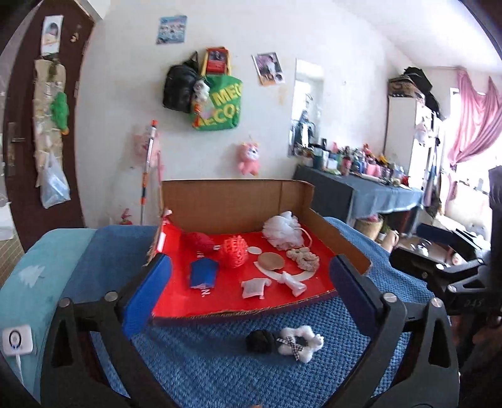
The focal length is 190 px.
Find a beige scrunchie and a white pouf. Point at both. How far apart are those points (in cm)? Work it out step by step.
Beige scrunchie: pixel (305, 257), depth ≈ 35.9 cm
White pouf: pixel (282, 231), depth ≈ 40.7 cm
Gap across the image ≈ 6.1 cm
Depth gap = 40.7 - 35.9 = 4.8 cm
Straight-line distance = √(gap across the image² + depth gap²) = √(6.1² + 4.8²) = 7.8 cm
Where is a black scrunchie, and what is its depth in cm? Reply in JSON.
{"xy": [259, 341], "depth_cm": 18.7}
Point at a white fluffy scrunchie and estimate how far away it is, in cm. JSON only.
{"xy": [301, 342], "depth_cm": 19.8}
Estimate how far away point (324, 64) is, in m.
1.32
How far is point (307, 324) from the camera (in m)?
0.23
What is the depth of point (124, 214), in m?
1.28
